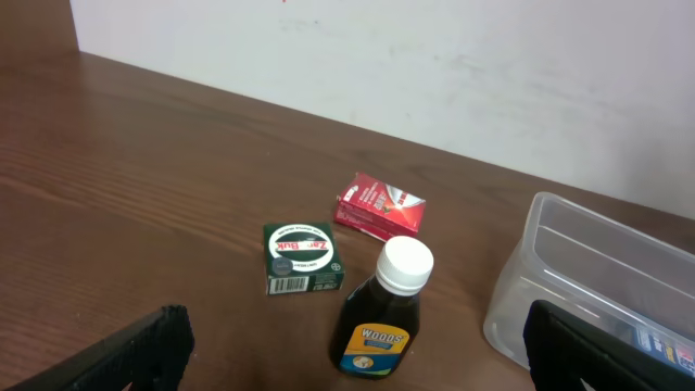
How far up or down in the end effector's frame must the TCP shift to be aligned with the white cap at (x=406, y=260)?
It's 4.5 cm down.

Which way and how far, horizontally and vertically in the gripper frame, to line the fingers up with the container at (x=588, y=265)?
Shift 21.2 cm right and 12.0 cm down.

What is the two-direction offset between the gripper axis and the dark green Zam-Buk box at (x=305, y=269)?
Go 3.6 cm left and 10.7 cm down.

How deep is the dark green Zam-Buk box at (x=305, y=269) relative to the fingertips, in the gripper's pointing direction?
Around 16.0 cm forward.

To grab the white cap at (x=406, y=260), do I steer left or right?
Right, no doubt.

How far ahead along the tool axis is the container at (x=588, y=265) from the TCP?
It's 18.2 cm.

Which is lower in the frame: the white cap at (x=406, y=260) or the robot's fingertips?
The robot's fingertips are lower in the frame.

